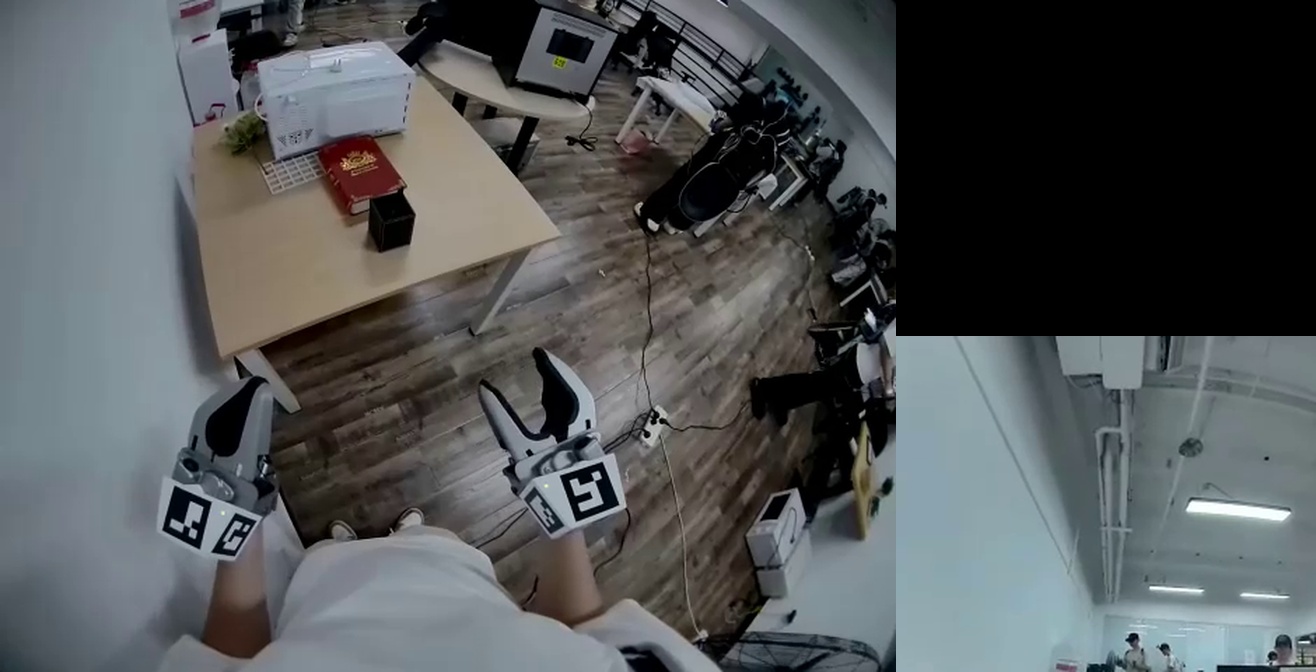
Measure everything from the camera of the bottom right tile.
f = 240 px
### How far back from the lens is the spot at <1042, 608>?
5.7 feet

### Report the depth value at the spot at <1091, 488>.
12.0 feet

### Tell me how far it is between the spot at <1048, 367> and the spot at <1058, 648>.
8.0 feet

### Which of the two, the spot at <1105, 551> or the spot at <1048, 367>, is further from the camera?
the spot at <1105, 551>

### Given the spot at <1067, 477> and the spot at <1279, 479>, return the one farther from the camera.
the spot at <1279, 479>

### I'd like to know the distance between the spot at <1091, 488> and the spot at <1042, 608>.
7.2 feet

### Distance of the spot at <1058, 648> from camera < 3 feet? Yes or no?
no

